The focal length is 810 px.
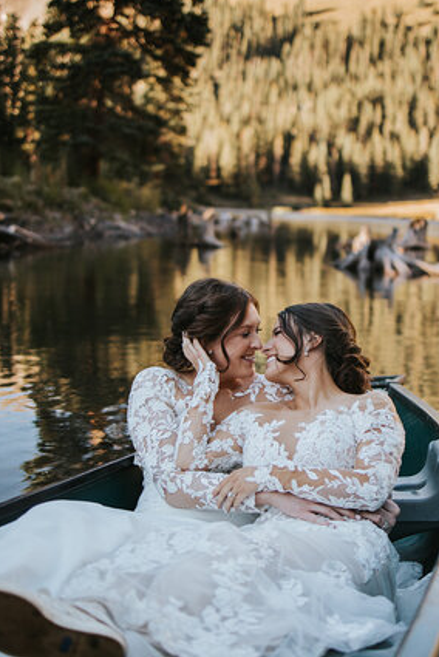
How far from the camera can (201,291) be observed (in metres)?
3.70

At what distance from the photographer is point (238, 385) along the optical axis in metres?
4.00

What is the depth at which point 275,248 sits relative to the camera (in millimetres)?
36067

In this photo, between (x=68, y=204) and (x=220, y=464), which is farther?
(x=68, y=204)

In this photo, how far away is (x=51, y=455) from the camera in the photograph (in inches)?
279

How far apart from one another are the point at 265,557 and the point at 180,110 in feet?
150

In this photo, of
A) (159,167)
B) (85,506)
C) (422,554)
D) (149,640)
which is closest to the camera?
(149,640)

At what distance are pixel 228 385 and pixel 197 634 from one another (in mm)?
1618

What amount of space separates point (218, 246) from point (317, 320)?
31.7m

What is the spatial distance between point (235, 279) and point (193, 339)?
60.6 feet

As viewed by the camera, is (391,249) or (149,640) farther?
(391,249)

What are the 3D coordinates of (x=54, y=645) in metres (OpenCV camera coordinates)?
(-0.46, 0.88, 2.25)

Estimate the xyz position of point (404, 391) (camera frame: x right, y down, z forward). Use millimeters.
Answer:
(1338, 459, 5857)

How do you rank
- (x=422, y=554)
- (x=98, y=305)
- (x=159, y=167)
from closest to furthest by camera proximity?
(x=422, y=554), (x=98, y=305), (x=159, y=167)

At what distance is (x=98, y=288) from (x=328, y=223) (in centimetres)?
5564

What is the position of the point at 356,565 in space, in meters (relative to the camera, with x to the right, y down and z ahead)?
(0.53, 0.91, 3.11)

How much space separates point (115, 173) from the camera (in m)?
35.3

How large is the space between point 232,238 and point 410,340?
31.1 meters

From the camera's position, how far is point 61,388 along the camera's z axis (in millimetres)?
9494

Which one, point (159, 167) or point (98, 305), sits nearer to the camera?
point (98, 305)

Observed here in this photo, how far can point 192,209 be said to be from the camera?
55.8 metres

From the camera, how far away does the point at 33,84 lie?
35.5 m

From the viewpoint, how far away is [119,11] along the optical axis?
31.7 metres
